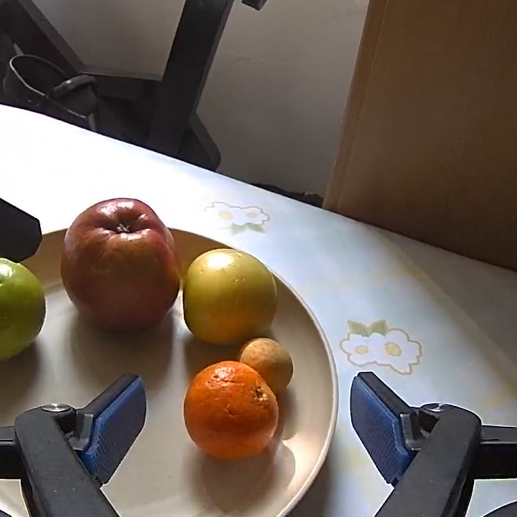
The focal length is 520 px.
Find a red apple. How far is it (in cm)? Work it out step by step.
Pixel: (119, 262)
Edge pixels: (103, 201), (135, 330)
Span in the image = √((135 - 103)² + (330 - 201)²) = 133 px
Real span ≈ 6.2 cm
Distance = focal length × real span / span in the image = 520 × 6.2 / 133 = 24.2 cm
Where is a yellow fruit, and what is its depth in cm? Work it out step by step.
Pixel: (262, 353)
Edge pixels: (248, 341), (289, 380)
Span in the image = √((289 - 248)² + (380 - 341)²) = 57 px
Real span ≈ 2.5 cm
Distance = focal length × real span / span in the image = 520 × 2.5 / 57 = 22.8 cm
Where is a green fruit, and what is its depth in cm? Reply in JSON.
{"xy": [0, 297], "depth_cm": 20.9}
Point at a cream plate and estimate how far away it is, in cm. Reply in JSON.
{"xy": [166, 481], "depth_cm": 19.7}
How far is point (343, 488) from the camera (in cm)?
20.7
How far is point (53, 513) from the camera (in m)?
0.062
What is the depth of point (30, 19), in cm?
75.1
